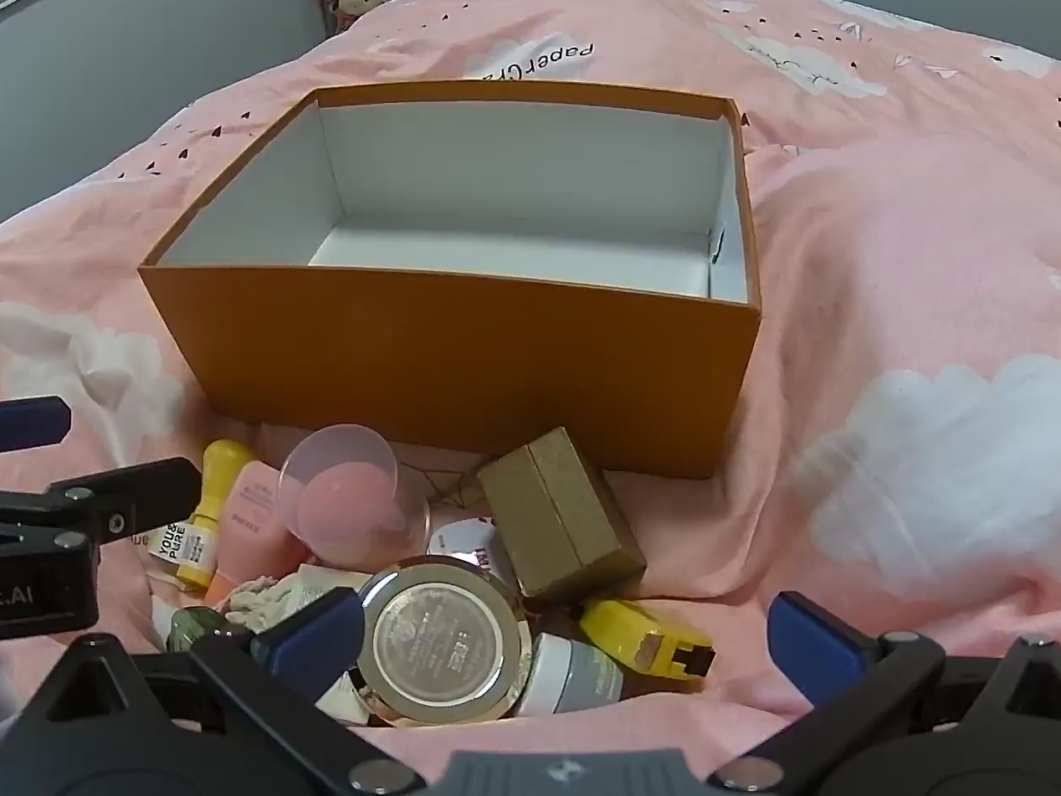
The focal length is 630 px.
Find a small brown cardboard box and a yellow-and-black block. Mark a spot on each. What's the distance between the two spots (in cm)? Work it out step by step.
Small brown cardboard box: pixel (562, 523), depth ≈ 24.9 cm
Yellow-and-black block: pixel (646, 636), depth ≈ 22.8 cm
Difference in the image plane ≈ 5.2 cm
Depth difference = 24.9 − 22.8 = 2.1 cm
Straight-line distance = √(difference in the image plane² + depth difference²) = √(5.2² + 2.1²) = 5.6 cm
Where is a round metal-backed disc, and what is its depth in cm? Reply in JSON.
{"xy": [438, 644], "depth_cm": 23.0}
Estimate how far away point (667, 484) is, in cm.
31.2
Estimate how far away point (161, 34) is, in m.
1.162
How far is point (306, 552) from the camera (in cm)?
29.4
